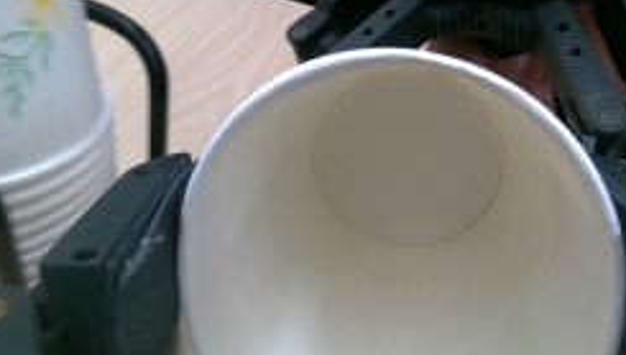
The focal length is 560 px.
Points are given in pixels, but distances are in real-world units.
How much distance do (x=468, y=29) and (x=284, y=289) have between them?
0.420 feet

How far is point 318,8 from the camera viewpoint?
0.200 metres

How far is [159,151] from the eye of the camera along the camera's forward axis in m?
0.191

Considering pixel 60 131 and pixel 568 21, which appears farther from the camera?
pixel 568 21

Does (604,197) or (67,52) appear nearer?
(604,197)

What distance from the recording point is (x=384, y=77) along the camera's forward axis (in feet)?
0.383

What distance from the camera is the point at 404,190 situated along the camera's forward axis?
13.2 centimetres

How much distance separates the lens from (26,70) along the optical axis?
128 millimetres

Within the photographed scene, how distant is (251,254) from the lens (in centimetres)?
10.2

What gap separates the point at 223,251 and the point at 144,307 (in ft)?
0.065

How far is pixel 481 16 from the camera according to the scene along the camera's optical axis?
0.623 feet

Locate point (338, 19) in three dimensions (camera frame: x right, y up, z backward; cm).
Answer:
(0.9, 5.8, -19.9)

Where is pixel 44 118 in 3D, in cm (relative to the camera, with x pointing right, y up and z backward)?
(-6.6, 1.5, -13.7)

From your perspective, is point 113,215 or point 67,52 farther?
point 67,52

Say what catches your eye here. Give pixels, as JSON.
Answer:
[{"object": "black wire holder", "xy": [157, 85]}]

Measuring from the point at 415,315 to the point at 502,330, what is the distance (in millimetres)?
21

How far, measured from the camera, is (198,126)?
359 millimetres

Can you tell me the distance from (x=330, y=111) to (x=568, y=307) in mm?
63
